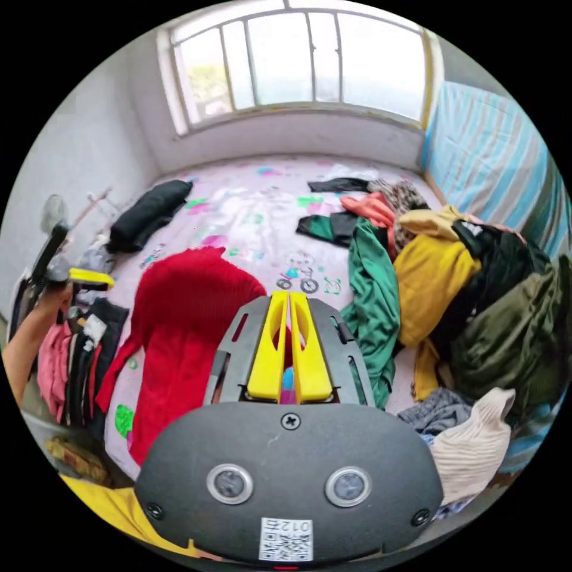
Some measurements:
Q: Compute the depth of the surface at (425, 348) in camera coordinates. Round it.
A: 35 centimetres.
